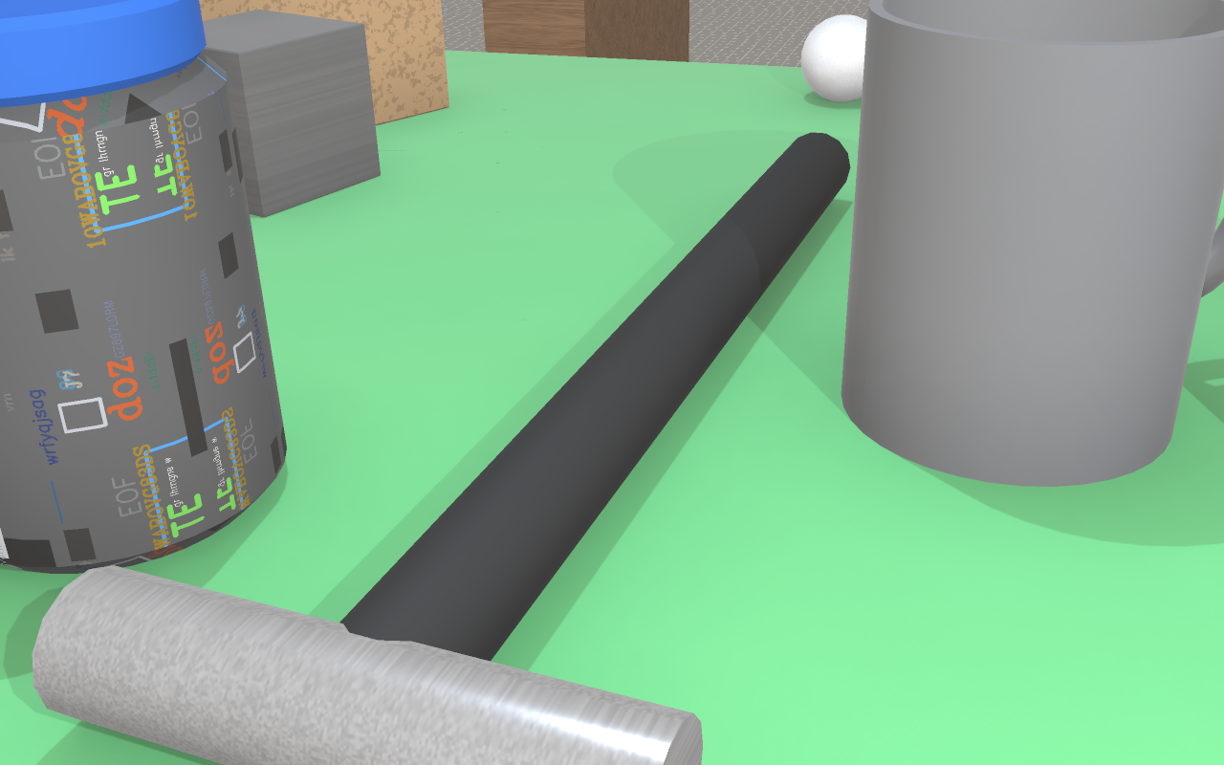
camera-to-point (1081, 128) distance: 24.8 cm
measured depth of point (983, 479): 28.8 cm
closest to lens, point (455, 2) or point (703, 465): point (703, 465)
